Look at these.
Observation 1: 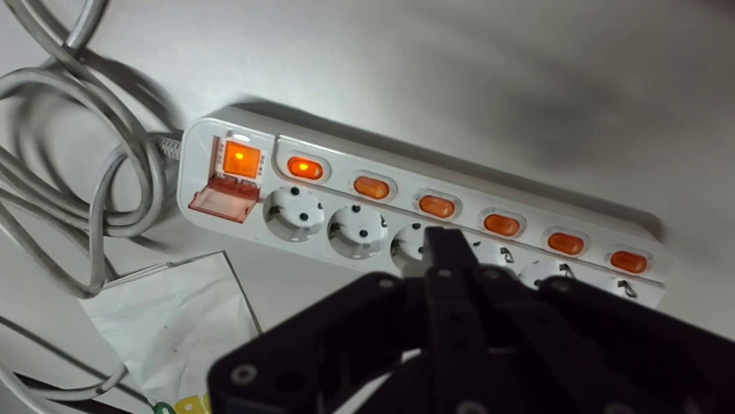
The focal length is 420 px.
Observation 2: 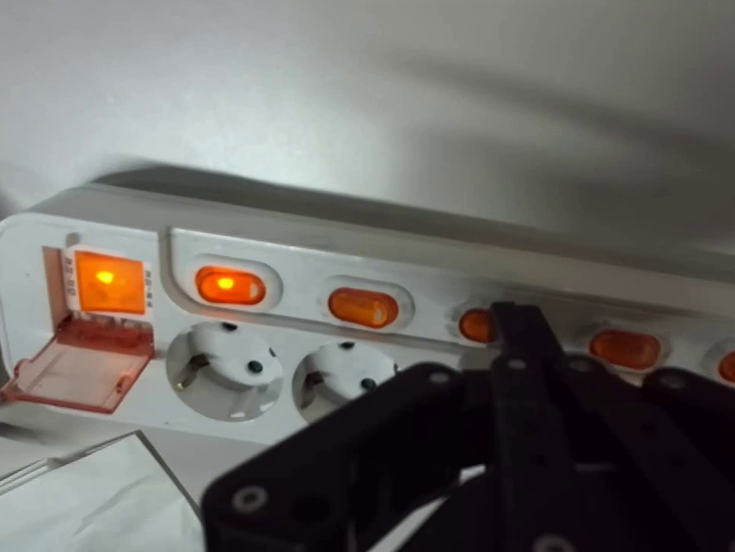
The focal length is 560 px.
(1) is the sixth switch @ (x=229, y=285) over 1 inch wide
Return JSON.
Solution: {"answer": false}
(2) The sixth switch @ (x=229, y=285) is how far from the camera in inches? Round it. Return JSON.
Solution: {"answer_in": 7}
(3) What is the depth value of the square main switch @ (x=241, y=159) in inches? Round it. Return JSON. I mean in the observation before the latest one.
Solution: {"answer_in": 10}
